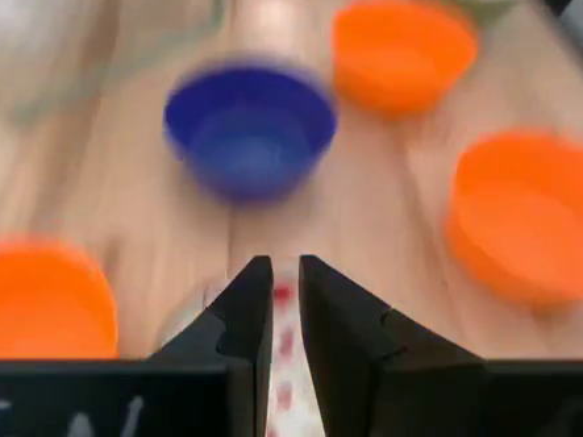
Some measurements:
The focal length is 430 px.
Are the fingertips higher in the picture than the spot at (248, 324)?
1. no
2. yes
2
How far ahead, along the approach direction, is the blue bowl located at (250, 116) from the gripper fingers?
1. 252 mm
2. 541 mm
1
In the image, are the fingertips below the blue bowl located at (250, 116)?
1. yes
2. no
1
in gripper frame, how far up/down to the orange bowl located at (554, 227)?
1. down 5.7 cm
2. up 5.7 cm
1
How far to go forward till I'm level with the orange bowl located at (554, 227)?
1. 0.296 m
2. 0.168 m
2
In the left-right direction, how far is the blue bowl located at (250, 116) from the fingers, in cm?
left 1.0 cm
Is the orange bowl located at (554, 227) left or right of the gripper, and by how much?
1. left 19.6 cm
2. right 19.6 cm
2
